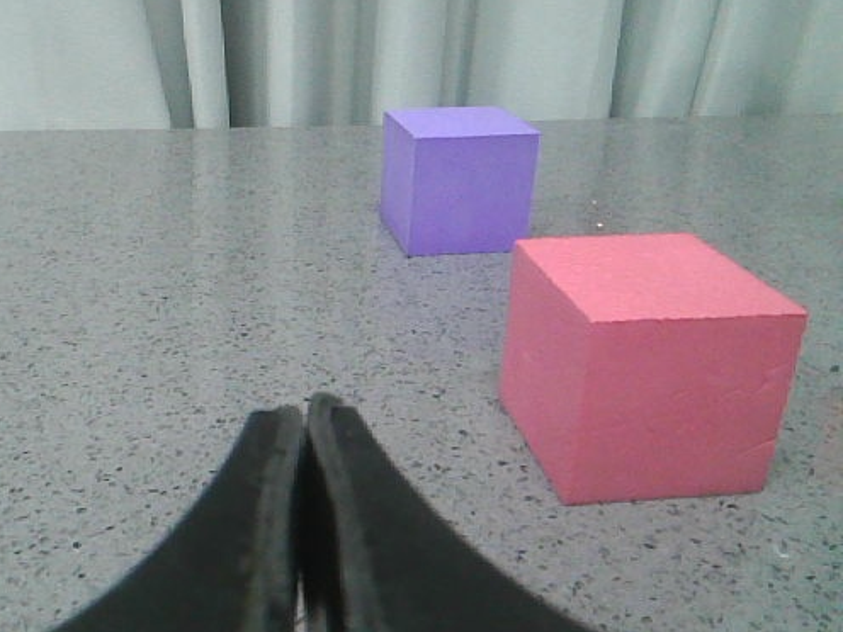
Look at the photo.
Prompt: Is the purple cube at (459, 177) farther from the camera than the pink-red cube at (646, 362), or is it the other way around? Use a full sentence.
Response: For the purple cube at (459, 177) versus the pink-red cube at (646, 362), the deeper object is the purple cube.

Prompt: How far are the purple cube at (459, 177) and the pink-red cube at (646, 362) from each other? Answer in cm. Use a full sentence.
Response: The segment joining the purple cube at (459, 177) and the pink-red cube at (646, 362) has a length of 18.5 centimetres.

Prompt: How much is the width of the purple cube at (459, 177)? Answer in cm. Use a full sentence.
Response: The estimated width of the purple cube at (459, 177) is 8.0 centimetres.

